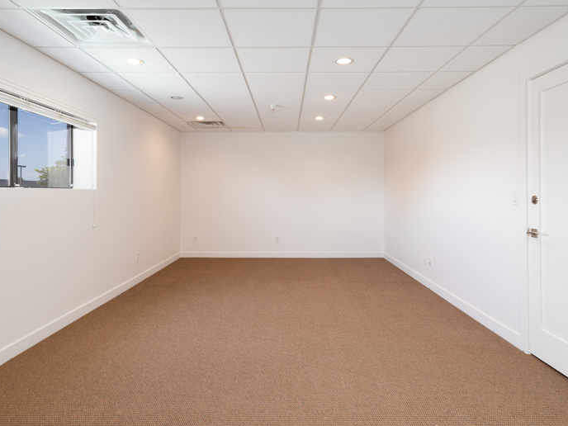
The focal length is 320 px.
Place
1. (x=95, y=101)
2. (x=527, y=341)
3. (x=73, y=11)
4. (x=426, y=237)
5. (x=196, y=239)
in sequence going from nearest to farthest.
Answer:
(x=73, y=11) < (x=527, y=341) < (x=95, y=101) < (x=426, y=237) < (x=196, y=239)

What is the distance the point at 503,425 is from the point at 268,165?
5.39 meters

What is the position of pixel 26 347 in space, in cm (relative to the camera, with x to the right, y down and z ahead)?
(-216, 112, 277)

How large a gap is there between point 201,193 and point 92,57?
3.82 metres

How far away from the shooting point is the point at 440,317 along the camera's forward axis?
11.5 feet

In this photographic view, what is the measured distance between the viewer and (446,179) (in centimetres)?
399

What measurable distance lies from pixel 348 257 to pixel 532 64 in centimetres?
462

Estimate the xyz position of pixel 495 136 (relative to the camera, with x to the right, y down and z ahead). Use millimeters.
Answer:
(1977, -717, 3003)

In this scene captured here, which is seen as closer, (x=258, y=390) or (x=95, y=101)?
(x=258, y=390)

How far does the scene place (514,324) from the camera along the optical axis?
284 cm

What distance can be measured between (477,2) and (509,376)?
259 centimetres

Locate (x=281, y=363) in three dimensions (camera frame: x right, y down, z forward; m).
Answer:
(-0.02, 1.17, 2.59)

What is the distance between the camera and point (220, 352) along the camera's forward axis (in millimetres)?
2764

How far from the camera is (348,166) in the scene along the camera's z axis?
258 inches

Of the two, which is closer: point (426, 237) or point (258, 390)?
point (258, 390)

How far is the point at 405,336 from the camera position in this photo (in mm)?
3060

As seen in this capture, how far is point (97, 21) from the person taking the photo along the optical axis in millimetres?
2324

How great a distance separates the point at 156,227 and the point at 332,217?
10.9 feet

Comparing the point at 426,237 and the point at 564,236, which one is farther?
the point at 426,237

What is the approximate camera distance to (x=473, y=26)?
2.35m

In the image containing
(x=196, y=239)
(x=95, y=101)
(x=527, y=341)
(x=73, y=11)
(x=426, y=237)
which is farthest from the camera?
(x=196, y=239)

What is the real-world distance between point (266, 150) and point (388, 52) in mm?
3972

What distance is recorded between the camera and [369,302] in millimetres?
3988
